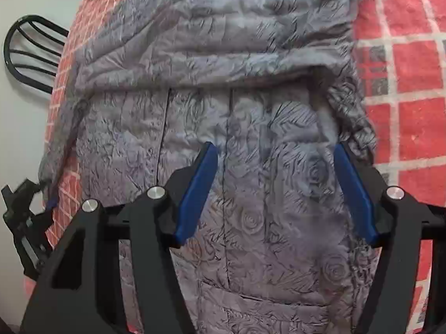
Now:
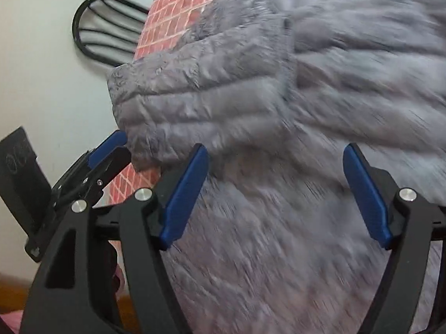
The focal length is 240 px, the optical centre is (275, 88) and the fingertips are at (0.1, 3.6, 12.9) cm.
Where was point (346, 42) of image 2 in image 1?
out of view
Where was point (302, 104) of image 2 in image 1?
[167, 37]
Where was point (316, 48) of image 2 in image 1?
[178, 0]
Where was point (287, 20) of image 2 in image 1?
out of view
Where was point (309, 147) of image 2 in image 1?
[174, 66]
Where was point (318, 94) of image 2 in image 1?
[177, 26]
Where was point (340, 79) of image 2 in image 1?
[191, 12]
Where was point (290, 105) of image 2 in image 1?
[159, 41]
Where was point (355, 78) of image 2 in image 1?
[200, 9]
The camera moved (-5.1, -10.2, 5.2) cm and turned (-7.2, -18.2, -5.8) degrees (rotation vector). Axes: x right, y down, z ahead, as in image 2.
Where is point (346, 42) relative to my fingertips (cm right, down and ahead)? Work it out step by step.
Match in image 1: out of view, so can't triangulate
Depth ≈ 18.2 cm
Right of the camera ≈ 5.6 cm
Down from the camera ≈ -3.7 cm
From the fingertips = (right, down, depth) − fingertips = (5.6, -3.7, 18.2) − (0.1, 3.6, 12.9) = (5.5, -7.3, 5.3) cm
If I closed now, would that point be between the fingertips? no
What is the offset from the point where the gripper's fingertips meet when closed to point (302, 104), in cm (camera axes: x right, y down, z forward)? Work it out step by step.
Match in image 1: (167, 37)
Lens distortion: large, but it mostly cancels out here
Corrected for the turn = (167, 37) rotated by (7.2, 18.2, 5.8) degrees = (254, 3)
Disparity in y = 3 − 104 = -101 px
Pixels from centre = 3 − 88 = -85 px
Depth = (focal length × move down − pixels from centre × move ahead) ÷ disparity = (240 × (-10.2) − (-85) × 5.2) ÷ (-101) = (-2448 − (-442)) ÷ (-101) = -2006 ÷ (-101) = 19.9 cm
Right of the camera = (x − centre x) × depth ÷ focal length = (302 − 275) × 19.9 ÷ 240 = 2.2 cm
Down from the camera = (y − centre y) × depth ÷ focal length = (104 − 88) × 19.9 ÷ 240 = 1.3 cm
From the fingertips = (right, down, depth) − fingertips = (2.2, 1.3, 19.9) − (0.1, 3.6, 12.9) = (2.1, -2.3, 7.0) cm
If I closed now, would that point be between the fingertips? no
